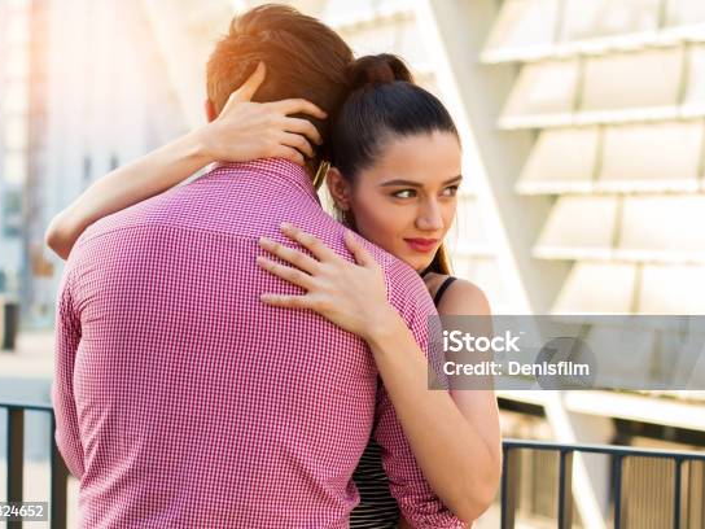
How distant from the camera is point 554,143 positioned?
1782 cm

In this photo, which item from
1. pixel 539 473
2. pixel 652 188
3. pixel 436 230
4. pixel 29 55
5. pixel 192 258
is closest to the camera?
pixel 192 258

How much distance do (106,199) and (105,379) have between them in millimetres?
433

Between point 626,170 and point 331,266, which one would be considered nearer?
point 331,266

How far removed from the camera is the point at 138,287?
184 centimetres

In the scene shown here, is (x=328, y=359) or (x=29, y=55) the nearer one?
(x=328, y=359)

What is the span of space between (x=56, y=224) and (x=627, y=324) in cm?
1502

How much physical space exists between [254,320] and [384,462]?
0.36 metres

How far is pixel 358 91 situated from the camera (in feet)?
7.26

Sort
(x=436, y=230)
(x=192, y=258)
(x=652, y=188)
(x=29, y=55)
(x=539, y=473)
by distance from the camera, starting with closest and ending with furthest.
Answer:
(x=192, y=258)
(x=436, y=230)
(x=652, y=188)
(x=539, y=473)
(x=29, y=55)

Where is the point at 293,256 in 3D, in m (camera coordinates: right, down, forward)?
(-0.09, -0.01, 1.82)

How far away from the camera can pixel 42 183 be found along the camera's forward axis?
71.8 metres

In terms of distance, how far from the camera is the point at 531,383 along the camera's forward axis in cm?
267

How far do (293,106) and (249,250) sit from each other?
332 mm

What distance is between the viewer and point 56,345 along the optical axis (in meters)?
2.06

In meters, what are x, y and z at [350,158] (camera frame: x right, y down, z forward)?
(0.00, -0.19, 2.24)

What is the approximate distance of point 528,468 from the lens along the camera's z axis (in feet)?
69.1

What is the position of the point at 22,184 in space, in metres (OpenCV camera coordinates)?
(-19.95, -4.82, 75.44)

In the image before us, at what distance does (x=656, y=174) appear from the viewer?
52.0 ft

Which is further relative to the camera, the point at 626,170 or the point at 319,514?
the point at 626,170

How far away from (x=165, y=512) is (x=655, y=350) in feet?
50.7

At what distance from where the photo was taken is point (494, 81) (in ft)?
58.3

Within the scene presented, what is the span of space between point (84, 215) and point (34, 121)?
7410cm
